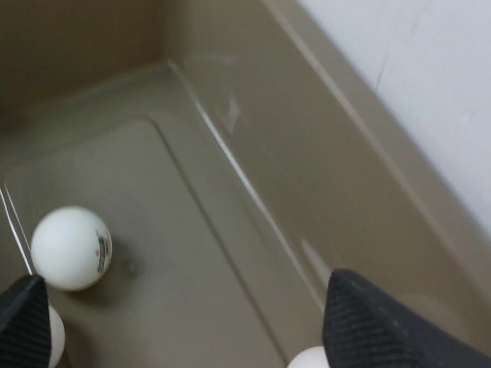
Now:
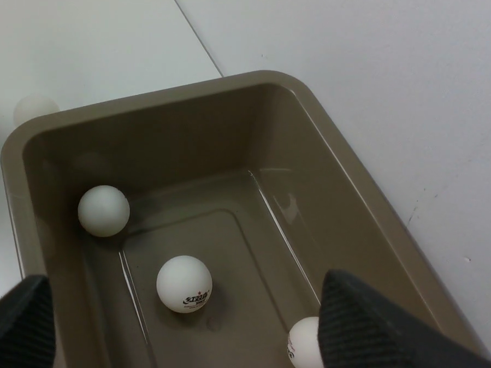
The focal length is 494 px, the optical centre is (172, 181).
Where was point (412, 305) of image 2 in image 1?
[396, 202]
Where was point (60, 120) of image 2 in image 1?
out of view
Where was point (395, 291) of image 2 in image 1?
[370, 187]
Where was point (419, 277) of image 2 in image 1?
[403, 159]
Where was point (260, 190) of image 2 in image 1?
[187, 88]
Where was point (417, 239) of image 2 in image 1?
[395, 112]
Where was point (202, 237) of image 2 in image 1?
[116, 159]
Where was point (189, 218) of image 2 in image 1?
[97, 136]
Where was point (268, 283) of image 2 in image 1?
[207, 206]
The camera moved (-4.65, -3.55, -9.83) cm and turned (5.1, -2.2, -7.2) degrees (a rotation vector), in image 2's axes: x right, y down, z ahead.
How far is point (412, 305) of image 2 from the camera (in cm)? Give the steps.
Same point in image 1: (396, 202)
Lens distortion: small
With the camera's turn undone = (396, 202) rotated by (-5.1, 2.2, 7.2) degrees = (414, 277)
Parallax in y = 277 - 305 = -28 px
Pixels from centre = 277 - 181 = 96 px
Depth = (focal length * move down - pixels from centre * move ahead) / parallax = (494 * (-3.55) - 96 * (-9.83)) / (-28) = (-1753.7 - (-943.68)) / (-28) = -810.02 / (-28) = 28.9 cm
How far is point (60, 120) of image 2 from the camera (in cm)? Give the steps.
Same point in image 1: out of view, so can't triangulate
Estimated depth ≈ 33.7 cm
